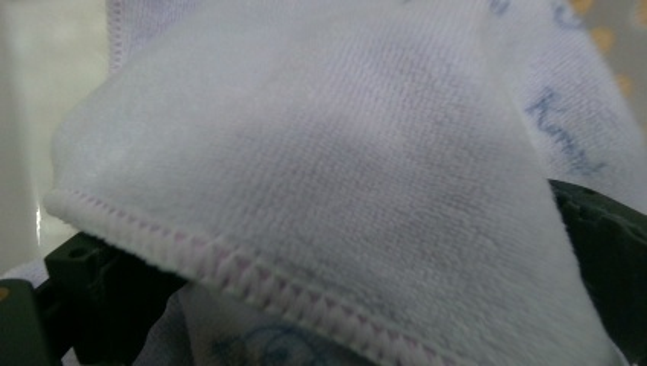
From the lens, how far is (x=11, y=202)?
0.116 metres

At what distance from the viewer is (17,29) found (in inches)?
4.99

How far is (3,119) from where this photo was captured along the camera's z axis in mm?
117

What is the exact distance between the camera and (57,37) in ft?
0.418

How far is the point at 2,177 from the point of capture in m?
0.115

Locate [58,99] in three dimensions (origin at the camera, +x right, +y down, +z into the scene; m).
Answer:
(-0.101, -0.032, 0.125)

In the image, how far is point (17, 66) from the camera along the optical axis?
12.5 centimetres

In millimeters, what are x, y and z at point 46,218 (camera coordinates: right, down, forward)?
(-99, 13, 118)

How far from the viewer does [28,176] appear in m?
0.119

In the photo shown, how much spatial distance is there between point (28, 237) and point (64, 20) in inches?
3.29

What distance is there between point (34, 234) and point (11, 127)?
0.129ft

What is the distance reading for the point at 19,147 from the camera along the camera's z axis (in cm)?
11.9
